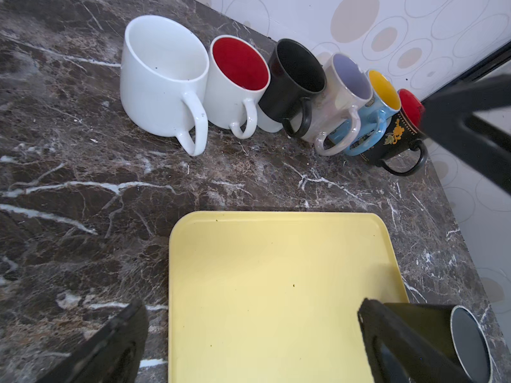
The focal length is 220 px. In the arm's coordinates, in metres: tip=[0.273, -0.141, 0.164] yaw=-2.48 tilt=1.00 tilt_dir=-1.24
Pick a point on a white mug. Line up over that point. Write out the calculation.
White mug: pixel (347, 93)
Spot straight below the gripper: (183, 310)
Offset right in the image: about 0.172 m
Offset up in the image: about 0.257 m
Image right, in the arm's axes = (cos(yaw), sin(yaw)) = (cos(-2.48), sin(-2.48)) = (-0.789, -0.614)
Image up, in the arm's axes = (-sin(yaw), cos(yaw)) = (0.614, -0.789)
Move = offset right * image right + offset up * image up = 0.172 * (-0.789, -0.614) + 0.257 * (0.614, -0.789) = (0.022, -0.308) m
New position = tip + move = (0.273, -0.141) + (0.022, -0.308) = (0.295, -0.449) m
Length of the move = sqrt(0.022^2 + (-0.308)^2) = 0.309 m
Already lined up (within 0.02 m)? 0.309 >= 0.02, so no
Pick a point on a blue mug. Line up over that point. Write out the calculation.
Blue mug: pixel (384, 104)
Spot straight below the gripper: (183, 310)
Offset right in the image: about 0.258 m
Offset up in the image: about 0.276 m
Image right, in the arm's axes = (cos(yaw), sin(yaw)) = (cos(-2.48), sin(-2.48)) = (-0.789, -0.614)
Image up, in the arm's axes = (-sin(yaw), cos(yaw)) = (0.614, -0.789)
Move = offset right * image right + offset up * image up = 0.258 * (-0.789, -0.614) + 0.276 * (0.614, -0.789) = (-0.034, -0.376) m
New position = tip + move = (0.273, -0.141) + (-0.034, -0.376) = (0.239, -0.517) m
Length of the move = sqrt((-0.034)^2 + (-0.376)^2) = 0.378 m
Already lined up (within 0.02 m)? 0.378 >= 0.02, so no
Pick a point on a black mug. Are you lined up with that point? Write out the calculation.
Black mug: pixel (296, 71)
Spot straight below the gripper: (183, 310)
Offset right in the image: about 0.117 m
Offset up in the image: about 0.315 m
Image right, in the arm's axes = (cos(yaw), sin(yaw)) = (cos(-2.48), sin(-2.48)) = (-0.789, -0.614)
Image up, in the arm's axes = (-sin(yaw), cos(yaw)) = (0.614, -0.789)
Move = offset right * image right + offset up * image up = 0.117 * (-0.789, -0.614) + 0.315 * (0.614, -0.789) = (0.101, -0.320) m
New position = tip + move = (0.273, -0.141) + (0.101, -0.320) = (0.374, -0.461) m
Length of the move = sqrt(0.101^2 + (-0.320)^2) = 0.336 m
Lined up (within 0.02 m)? 0.336 >= 0.02, so no
